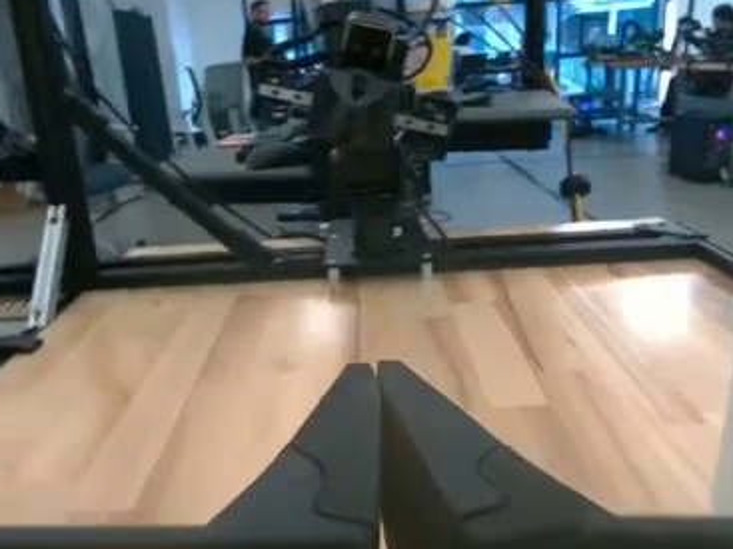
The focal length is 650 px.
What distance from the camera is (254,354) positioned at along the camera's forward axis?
0.58 meters

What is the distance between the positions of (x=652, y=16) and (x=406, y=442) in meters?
5.50

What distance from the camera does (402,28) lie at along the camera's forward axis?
0.59m

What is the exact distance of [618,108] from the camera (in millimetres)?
5108

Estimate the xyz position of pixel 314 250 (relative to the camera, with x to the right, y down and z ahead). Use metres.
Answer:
(-0.067, -0.030, 0.815)

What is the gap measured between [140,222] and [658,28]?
152.71 inches

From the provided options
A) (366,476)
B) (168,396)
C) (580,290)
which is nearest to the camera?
(366,476)

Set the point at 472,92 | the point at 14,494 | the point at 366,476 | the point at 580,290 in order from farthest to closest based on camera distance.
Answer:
the point at 472,92, the point at 580,290, the point at 14,494, the point at 366,476

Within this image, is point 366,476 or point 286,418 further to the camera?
point 286,418

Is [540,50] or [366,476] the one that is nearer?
[366,476]

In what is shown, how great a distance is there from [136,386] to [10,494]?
0.15 metres

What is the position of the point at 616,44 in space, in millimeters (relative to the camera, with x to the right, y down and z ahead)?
(1819, -1687, 4921)

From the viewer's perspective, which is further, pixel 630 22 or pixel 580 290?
pixel 630 22

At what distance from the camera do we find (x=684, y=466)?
408mm

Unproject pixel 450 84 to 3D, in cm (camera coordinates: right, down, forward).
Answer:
(18.3, -42.3, 146.9)

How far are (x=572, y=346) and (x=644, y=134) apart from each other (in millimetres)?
5416

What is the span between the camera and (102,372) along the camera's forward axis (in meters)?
0.56

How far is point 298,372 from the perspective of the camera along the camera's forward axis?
54.4 cm

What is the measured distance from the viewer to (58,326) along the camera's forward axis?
665 mm

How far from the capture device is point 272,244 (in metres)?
0.84

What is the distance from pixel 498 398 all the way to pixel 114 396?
0.996 ft

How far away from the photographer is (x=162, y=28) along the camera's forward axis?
504.0 centimetres

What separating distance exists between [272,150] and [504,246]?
0.53 metres
